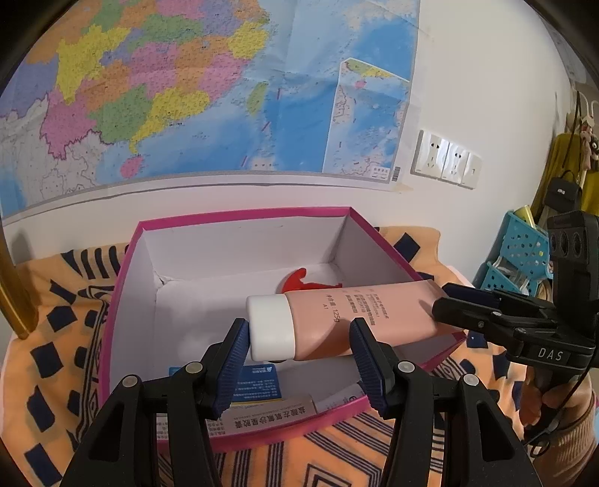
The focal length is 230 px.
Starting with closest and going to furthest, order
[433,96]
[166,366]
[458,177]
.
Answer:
[166,366], [433,96], [458,177]

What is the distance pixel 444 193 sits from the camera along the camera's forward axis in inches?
16.45

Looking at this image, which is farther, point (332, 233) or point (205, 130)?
point (332, 233)

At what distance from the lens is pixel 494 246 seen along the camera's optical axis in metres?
0.653

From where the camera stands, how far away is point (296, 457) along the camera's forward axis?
0.514ft

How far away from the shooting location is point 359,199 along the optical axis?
1.216ft

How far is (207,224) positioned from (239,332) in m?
0.200

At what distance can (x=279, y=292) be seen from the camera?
0.317 metres

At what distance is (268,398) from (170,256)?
0.695 ft

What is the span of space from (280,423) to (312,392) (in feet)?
0.356

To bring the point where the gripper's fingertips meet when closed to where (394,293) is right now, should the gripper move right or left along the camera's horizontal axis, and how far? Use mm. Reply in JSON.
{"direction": "right", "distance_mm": 65}

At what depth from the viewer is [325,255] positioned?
1.209 ft

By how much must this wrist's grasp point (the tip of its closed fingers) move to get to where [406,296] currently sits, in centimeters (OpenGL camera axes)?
(7.4, 1.2, -1.9)

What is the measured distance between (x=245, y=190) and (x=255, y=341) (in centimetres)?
24.6

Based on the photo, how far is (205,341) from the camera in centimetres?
23.9

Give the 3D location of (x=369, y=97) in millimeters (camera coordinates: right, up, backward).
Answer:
(101, 244, -263)

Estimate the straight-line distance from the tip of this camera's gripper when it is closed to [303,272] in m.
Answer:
0.210

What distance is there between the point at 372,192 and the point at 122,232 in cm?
40.9

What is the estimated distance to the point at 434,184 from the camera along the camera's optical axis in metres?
0.394

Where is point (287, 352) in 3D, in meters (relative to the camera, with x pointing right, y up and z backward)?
(-0.007, -0.046, -0.114)

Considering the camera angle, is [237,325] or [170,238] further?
[170,238]

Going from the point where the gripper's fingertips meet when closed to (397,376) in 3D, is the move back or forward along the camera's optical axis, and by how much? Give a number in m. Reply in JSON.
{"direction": "back", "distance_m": 0.060}

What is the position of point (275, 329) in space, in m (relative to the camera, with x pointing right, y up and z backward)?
(-0.013, -0.033, -0.114)

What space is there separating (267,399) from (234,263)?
0.193 meters

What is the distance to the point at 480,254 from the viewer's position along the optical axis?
2.104 ft

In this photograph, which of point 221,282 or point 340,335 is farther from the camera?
point 221,282

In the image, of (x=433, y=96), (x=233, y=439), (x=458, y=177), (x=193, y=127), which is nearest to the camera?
(x=233, y=439)
